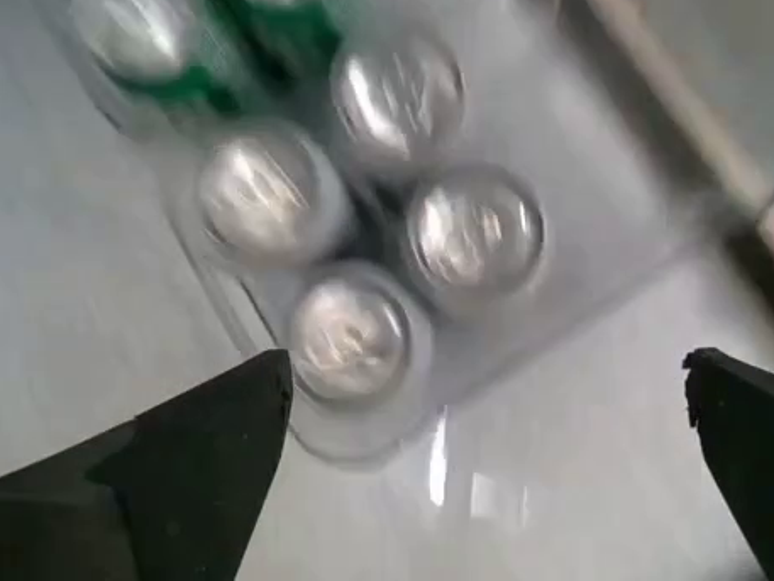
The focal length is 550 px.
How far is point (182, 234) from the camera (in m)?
0.350
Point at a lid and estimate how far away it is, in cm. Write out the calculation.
Location: (398, 83)
Edges: (337, 109), (463, 89)
Apparent span = √((463 − 337)² + (109 − 89)²) = 128 px
True span ≈ 5.1 cm
Distance from the camera = focal length × true span / apparent span = 550 × 5.1 / 128 = 21.9 cm
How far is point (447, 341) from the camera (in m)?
0.342
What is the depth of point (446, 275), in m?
0.221
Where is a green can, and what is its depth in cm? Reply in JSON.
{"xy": [156, 36], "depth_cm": 23.8}
